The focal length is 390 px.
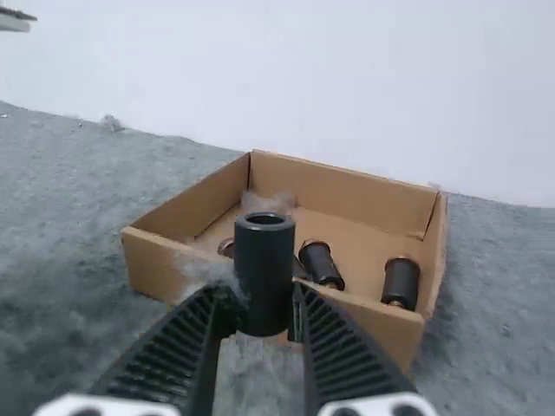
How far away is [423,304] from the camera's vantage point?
0.597 feet

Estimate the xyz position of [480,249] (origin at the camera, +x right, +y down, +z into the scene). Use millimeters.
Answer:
(146, 31, 295)

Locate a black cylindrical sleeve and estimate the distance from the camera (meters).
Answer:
[264, 269], 0.112 meters

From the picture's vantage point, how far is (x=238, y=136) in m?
0.458

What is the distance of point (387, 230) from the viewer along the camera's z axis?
30.6 cm

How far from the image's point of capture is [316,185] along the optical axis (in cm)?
31.2

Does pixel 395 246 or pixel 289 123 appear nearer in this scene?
pixel 395 246

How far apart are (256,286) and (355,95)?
0.319m

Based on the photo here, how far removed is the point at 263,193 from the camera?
0.334m

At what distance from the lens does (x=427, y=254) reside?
0.244 m

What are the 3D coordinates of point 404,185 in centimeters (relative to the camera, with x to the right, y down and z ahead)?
(8.6, -1.7, 28.5)

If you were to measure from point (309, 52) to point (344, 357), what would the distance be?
1.166 ft

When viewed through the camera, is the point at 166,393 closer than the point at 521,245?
Yes

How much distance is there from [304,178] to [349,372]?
0.237 m

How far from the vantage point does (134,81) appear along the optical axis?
1.560 ft

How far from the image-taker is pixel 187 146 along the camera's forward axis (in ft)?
1.521

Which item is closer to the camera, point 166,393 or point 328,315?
point 166,393

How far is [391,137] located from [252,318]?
1.050ft
